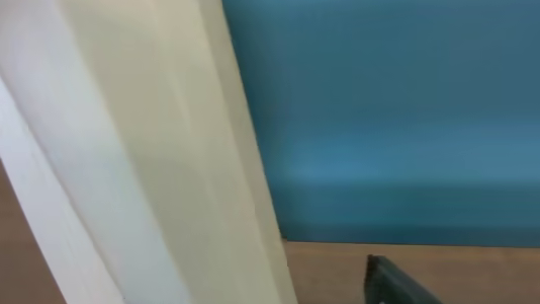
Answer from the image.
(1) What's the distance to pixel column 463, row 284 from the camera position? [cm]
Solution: 28.0 cm.
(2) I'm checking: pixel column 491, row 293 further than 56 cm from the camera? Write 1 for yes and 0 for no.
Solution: 0
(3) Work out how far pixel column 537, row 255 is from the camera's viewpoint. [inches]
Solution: 11.4 in.
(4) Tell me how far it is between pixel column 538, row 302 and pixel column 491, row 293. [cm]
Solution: 3.4 cm.
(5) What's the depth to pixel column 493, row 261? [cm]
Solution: 29.1 cm.
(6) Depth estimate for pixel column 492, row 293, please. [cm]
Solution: 27.0 cm.
